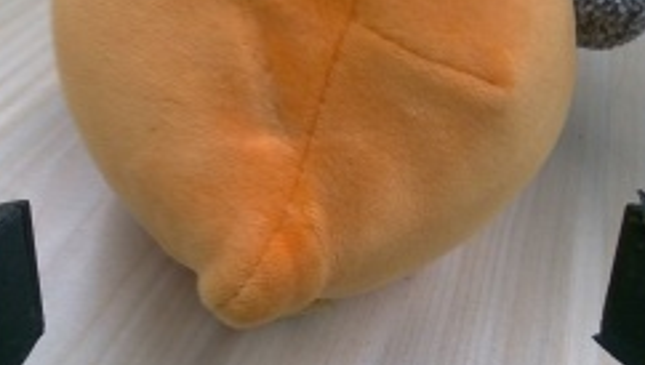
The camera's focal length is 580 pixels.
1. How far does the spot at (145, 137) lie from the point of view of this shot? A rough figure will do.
3 inches
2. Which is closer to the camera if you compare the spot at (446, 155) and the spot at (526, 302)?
The spot at (446, 155)
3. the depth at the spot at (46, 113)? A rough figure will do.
7 inches
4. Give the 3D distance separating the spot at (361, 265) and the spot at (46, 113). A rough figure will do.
5 inches
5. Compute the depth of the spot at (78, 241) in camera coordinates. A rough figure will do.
6 inches
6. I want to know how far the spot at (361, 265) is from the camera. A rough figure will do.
4 inches
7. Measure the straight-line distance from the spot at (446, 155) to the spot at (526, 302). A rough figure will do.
4 inches
